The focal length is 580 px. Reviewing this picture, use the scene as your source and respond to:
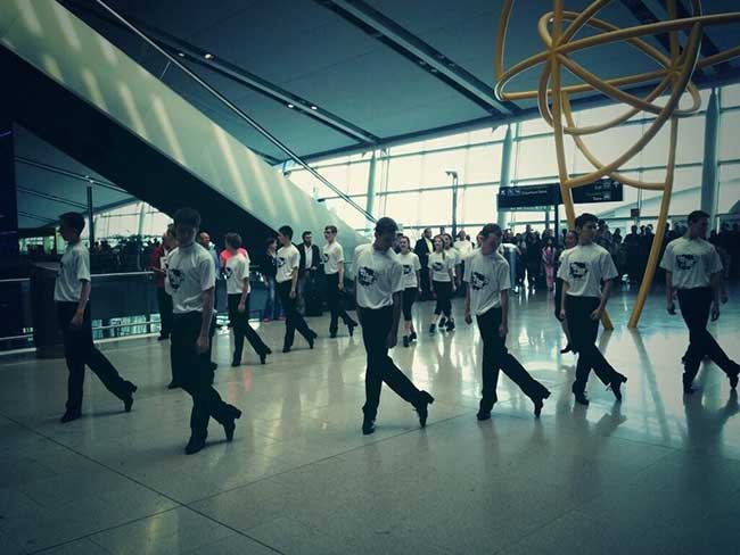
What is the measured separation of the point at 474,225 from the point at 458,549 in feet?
83.9

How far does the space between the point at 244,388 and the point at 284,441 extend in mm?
2139

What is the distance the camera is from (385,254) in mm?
5051

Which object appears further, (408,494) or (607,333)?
(607,333)

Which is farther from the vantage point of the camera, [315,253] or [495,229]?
[315,253]

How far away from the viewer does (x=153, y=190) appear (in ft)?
37.8

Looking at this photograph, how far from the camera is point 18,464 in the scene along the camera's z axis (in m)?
4.27

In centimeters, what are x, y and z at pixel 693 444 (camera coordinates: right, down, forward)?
(247, 127, 442)

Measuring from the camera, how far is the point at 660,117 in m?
8.84

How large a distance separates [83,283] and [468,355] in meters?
5.34

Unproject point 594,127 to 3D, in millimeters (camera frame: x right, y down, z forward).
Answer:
(4145, -2760, 10695)

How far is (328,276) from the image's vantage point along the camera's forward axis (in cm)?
1062

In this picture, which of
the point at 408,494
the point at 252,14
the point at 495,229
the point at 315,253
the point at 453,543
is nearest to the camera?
the point at 453,543

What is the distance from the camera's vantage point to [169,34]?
22000 mm

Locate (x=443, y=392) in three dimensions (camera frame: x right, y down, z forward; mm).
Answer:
(801, 1261, 6332)

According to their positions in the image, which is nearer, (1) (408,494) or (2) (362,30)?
(1) (408,494)

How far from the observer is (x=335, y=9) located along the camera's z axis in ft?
65.5

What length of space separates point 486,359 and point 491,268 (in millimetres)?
833

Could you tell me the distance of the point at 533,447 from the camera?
4.44m

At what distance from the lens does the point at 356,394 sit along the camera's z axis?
6340mm

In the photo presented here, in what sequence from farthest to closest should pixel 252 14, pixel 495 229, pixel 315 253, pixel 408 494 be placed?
1. pixel 252 14
2. pixel 315 253
3. pixel 495 229
4. pixel 408 494

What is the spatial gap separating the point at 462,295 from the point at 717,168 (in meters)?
10.8

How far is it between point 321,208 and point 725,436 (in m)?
10.8
